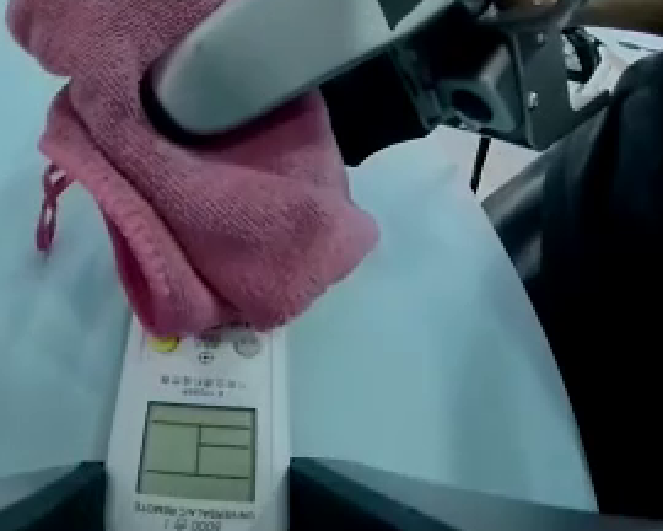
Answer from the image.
Based on this photo, what's the distance between the surface at 8,200 and the slim white remote control at 197,436?
The distance separating the surface at 8,200 and the slim white remote control at 197,436 is roughly 14.5 cm.

From the camera, how far is the slim white remote control at 197,436?
The slim white remote control at 197,436 appears at a camera distance of 6.9 cm.

The surface at 504,288 is less than 40 cm from camera, true? Yes or no?
Yes.

What is the distance between the surface at 52,456 and the surface at 504,288, measured point to point?
The Euclidean distance from the surface at 52,456 to the surface at 504,288 measures 21.4 cm.

